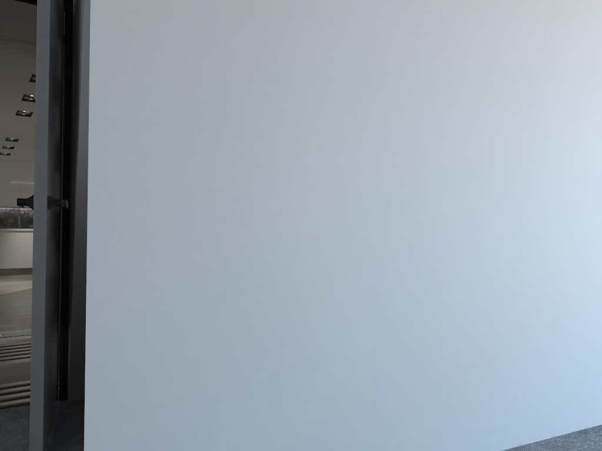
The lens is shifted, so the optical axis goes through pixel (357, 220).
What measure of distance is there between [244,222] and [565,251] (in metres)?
1.40

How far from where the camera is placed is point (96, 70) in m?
1.39

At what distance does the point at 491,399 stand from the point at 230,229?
1.21 m

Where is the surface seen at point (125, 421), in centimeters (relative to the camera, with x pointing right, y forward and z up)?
(-63, 140, -54)

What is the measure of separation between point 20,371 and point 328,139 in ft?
9.11

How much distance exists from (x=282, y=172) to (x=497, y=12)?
1.14m

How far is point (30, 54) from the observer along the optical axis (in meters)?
4.71

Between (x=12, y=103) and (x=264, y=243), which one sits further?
(x=12, y=103)

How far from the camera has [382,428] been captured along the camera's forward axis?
1771mm

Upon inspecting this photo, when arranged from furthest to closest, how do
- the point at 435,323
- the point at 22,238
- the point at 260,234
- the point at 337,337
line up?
the point at 22,238 → the point at 435,323 → the point at 337,337 → the point at 260,234

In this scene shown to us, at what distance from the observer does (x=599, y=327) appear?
7.59 feet

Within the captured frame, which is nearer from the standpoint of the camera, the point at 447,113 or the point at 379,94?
the point at 379,94

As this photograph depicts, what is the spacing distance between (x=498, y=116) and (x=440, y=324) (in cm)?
85

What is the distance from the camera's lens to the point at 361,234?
1.75m

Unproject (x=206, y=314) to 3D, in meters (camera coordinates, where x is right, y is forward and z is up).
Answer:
(-0.44, 1.51, -0.27)

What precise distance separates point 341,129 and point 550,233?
104 centimetres

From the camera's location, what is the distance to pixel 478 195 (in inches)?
78.8

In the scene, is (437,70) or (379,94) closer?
(379,94)

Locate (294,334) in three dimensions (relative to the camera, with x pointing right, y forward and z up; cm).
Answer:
(-20, 163, -36)

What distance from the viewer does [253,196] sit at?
5.19 feet

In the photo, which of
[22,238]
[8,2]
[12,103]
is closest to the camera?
[8,2]

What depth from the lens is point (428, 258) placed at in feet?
6.17

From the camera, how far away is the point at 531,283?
2122 mm
